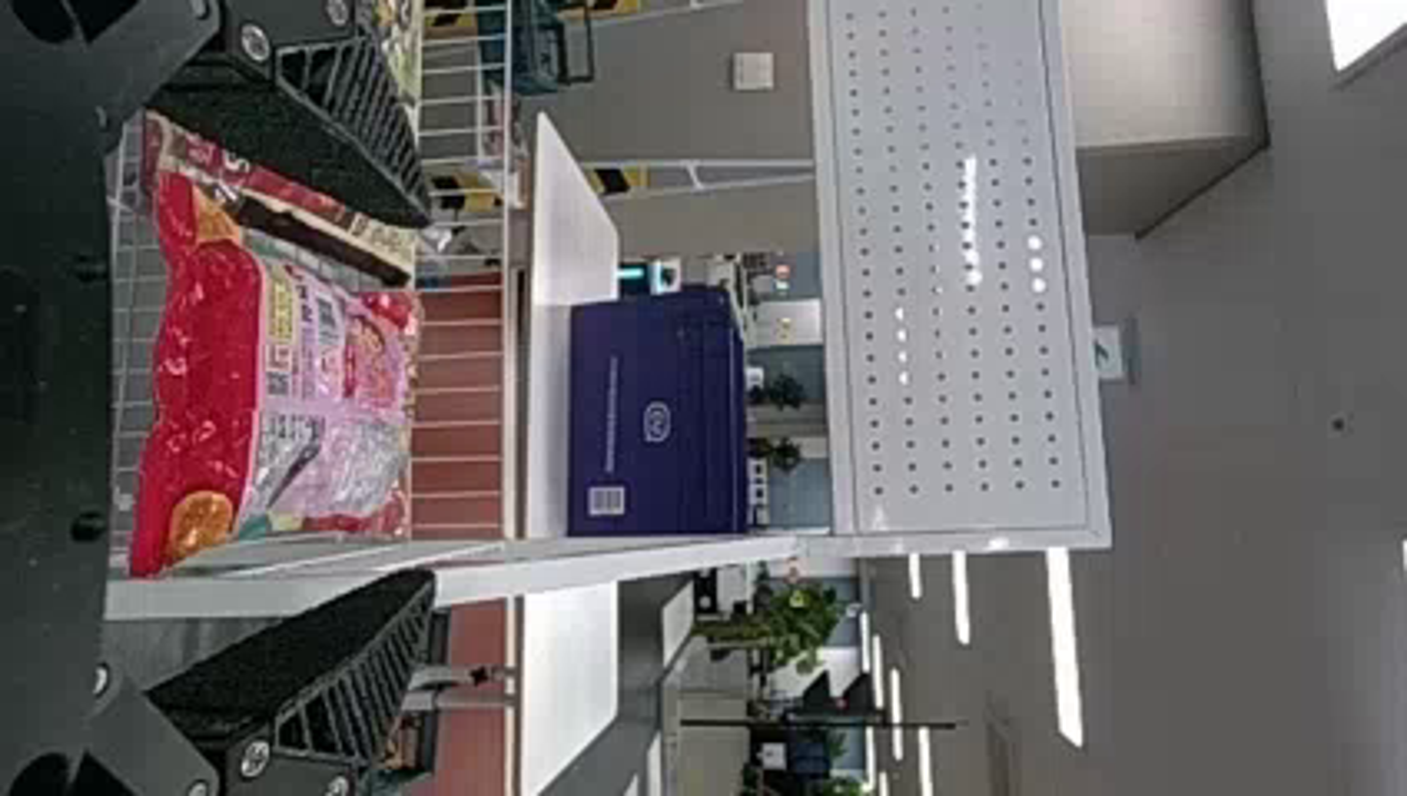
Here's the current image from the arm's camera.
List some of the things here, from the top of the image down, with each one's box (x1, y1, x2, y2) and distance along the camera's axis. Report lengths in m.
white pegboard panel: [813, 0, 1108, 544]; 0.520 m
red snack bag: [129, 169, 418, 577]; 0.346 m
dark blue box: [567, 289, 747, 537]; 1.380 m
green potted plant: [697, 584, 843, 673]; 7.241 m

